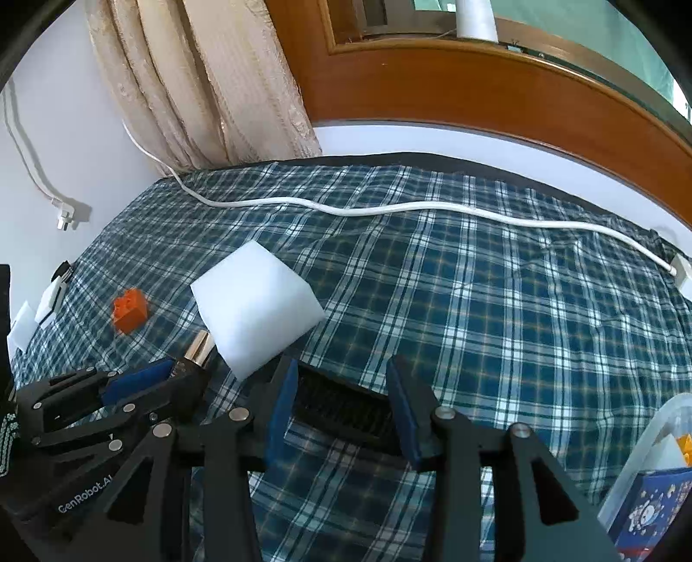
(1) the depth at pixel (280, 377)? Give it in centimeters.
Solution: Roughly 10.1 cm.
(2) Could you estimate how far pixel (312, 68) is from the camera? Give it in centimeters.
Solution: 25.0 cm from the camera.
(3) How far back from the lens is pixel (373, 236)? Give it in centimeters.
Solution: Around 20.9 cm.
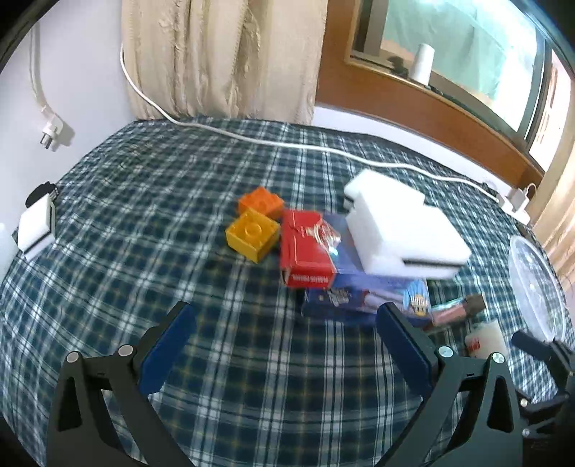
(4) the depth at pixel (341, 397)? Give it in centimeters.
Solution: Roughly 11.3 cm.
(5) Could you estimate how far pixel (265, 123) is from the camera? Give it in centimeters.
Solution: 38.4 cm from the camera.
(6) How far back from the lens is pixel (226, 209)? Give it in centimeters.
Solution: Around 21.5 cm.
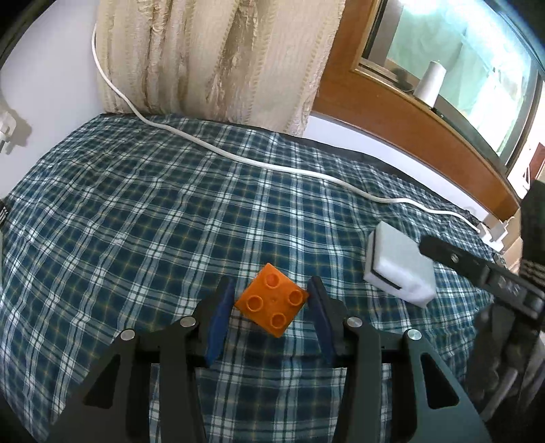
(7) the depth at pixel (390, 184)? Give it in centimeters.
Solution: Roughly 32.9 cm.
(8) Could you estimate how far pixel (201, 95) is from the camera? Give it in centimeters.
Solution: 29.1 cm from the camera.
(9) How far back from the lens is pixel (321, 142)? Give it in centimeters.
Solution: Around 36.4 cm.
